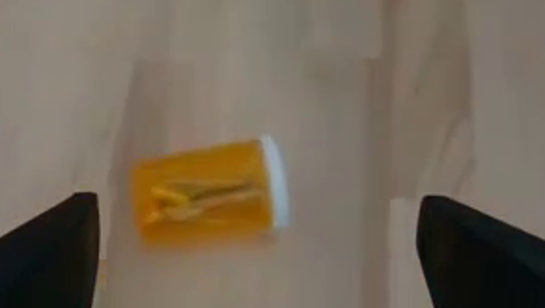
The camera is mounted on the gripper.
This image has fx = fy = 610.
**what is distance between the surface at <155, 154> and the surface at <103, 84>
Round it.**
Straight-line distance, the surface at <155, 154> to the surface at <103, 84>: 5cm.

**Is the surface at <155, 154> more distant from the camera than 40cm? Answer yes or no.**
No

**Can you tell if the surface at <88, 144> is more than 14cm away from the camera? Answer yes or no.**
Yes

**If I drew a straight line from the surface at <299, 83> to the surface at <473, 161>, how long would it be? Round it.**
The surface at <299, 83> and the surface at <473, 161> are 10cm apart.

**I want to know how far the surface at <516, 172> is from the camera. Round it.**
The camera depth at the surface at <516, 172> is 34cm.

